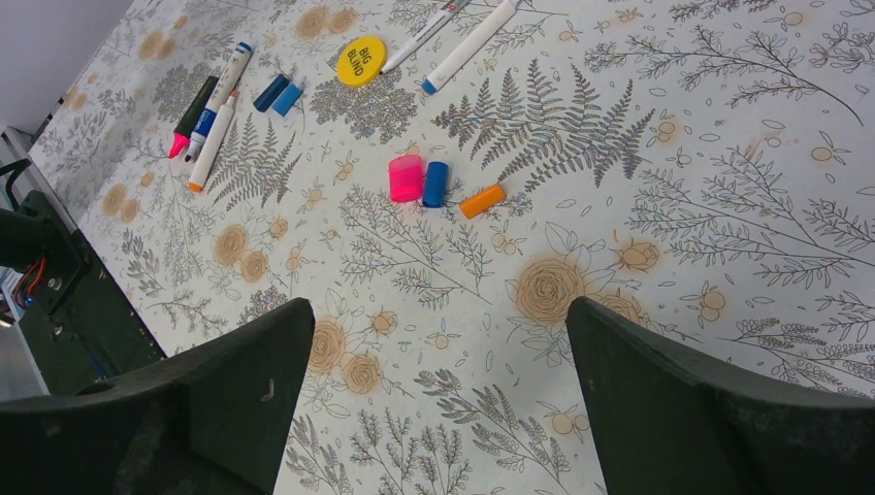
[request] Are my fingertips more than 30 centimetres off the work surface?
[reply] no
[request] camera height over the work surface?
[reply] 27.4 centimetres
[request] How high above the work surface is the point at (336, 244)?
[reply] 0.0 centimetres
